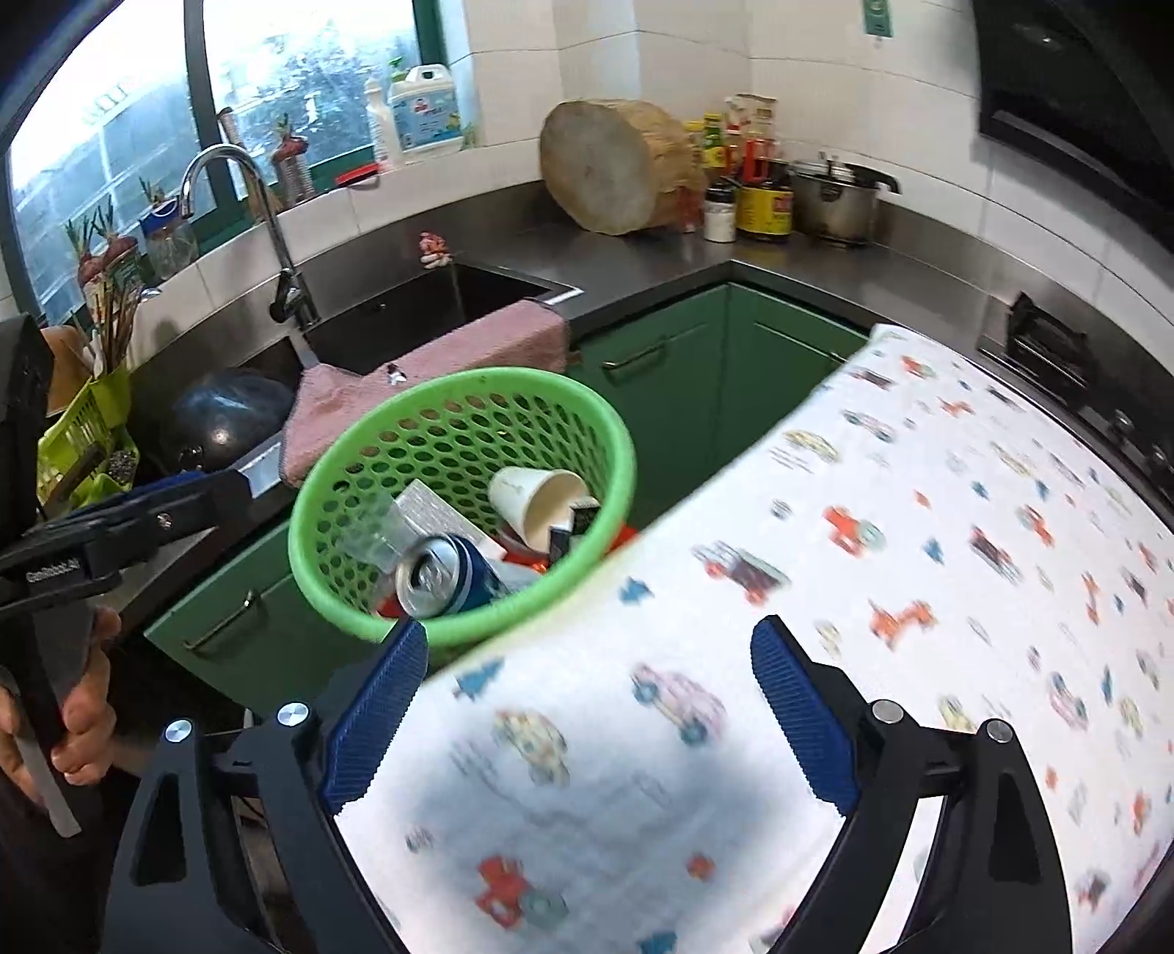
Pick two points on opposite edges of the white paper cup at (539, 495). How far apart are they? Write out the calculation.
Physical span ≈ 7.1 cm
Edge pixels: (508, 526), (566, 470)
Apparent span = sqrt((566 - 508)^2 + (526 - 470)^2) = 81 px
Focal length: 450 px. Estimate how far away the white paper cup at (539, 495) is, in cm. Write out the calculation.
Depth = focal length * physical span / apparent span = 450 * 7.1 / 81 = 39.4 cm
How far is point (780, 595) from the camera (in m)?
0.238
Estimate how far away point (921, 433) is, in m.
0.319
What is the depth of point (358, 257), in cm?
71.5
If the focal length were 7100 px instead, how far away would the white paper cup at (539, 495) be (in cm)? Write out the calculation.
Depth = focal length * physical span / apparent span = 7100 * 7.1 / 81 = 622.3 cm
